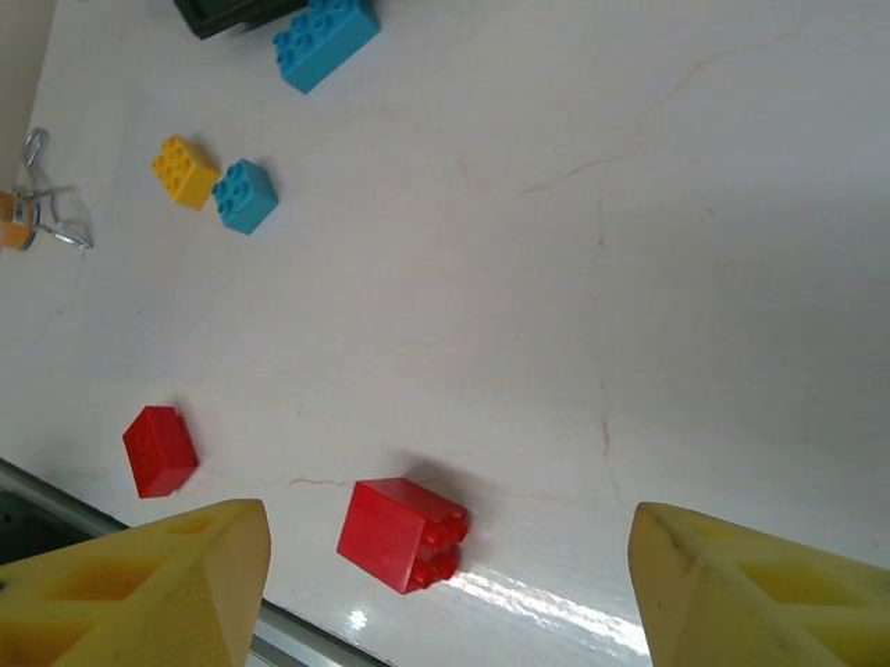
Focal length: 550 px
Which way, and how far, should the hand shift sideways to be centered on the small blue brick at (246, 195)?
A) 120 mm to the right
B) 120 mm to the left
B
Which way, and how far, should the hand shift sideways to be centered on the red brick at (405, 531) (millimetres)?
17 mm to the left
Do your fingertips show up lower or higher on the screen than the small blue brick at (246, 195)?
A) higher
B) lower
B
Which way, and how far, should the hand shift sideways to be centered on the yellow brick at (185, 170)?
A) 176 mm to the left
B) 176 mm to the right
A
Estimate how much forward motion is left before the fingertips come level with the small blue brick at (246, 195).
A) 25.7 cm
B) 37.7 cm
A
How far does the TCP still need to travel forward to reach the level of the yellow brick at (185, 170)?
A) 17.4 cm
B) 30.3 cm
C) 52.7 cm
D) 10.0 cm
B
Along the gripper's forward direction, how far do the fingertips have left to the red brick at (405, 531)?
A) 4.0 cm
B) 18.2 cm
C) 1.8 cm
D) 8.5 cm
D
